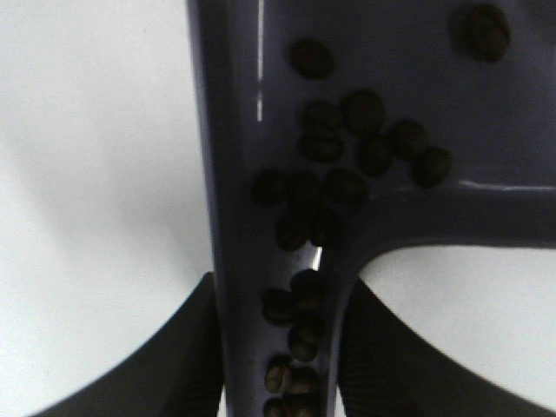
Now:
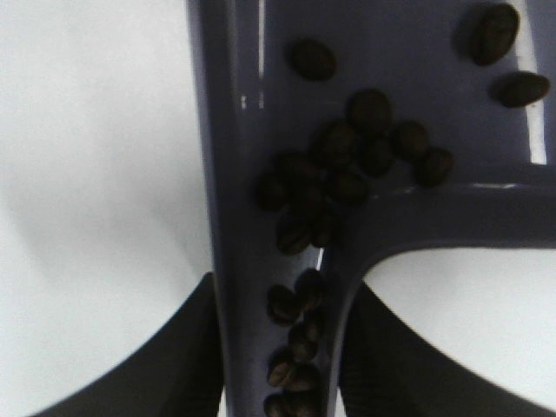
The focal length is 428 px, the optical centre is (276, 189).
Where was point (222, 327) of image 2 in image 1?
on the gripper
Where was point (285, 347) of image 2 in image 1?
moved
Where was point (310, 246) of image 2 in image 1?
moved
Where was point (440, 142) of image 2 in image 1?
moved
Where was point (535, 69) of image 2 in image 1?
out of view
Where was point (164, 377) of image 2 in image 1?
on the gripper
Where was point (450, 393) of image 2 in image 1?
on the gripper
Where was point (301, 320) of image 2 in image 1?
moved
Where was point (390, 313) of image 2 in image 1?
on the gripper
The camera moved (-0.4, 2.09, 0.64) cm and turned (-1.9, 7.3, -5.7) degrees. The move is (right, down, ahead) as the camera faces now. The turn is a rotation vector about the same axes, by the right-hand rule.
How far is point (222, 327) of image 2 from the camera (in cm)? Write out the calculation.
In image 1: it moves with the camera, so can't triangulate
Depth by eye: about 10.6 cm
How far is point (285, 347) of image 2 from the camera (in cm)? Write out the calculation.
In image 1: it moved, so can't triangulate
Depth by eye: about 13.3 cm
